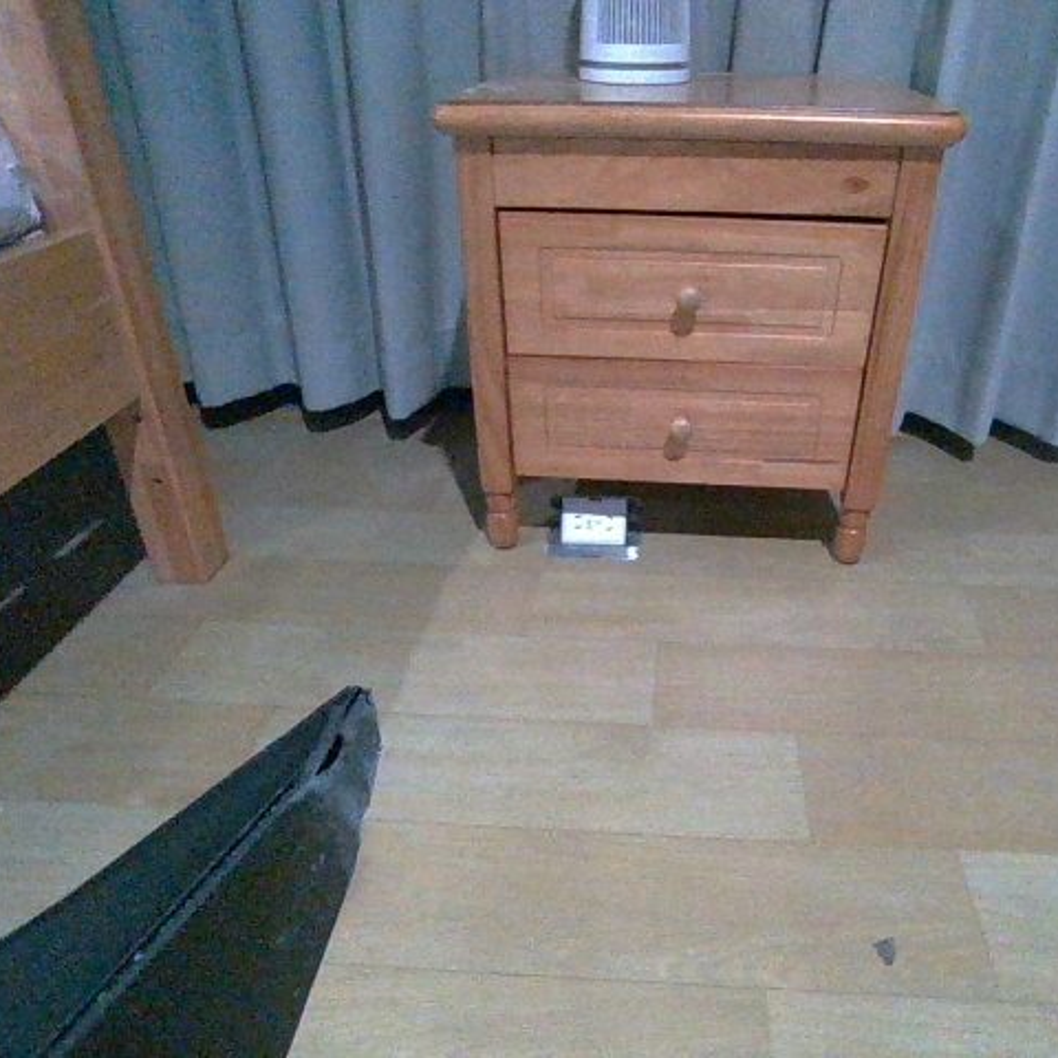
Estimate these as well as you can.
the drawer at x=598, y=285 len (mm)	365
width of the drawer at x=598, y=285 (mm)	140
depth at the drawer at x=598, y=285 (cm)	86.9
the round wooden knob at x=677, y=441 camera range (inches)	37.4
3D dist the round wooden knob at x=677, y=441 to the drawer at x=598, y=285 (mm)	185
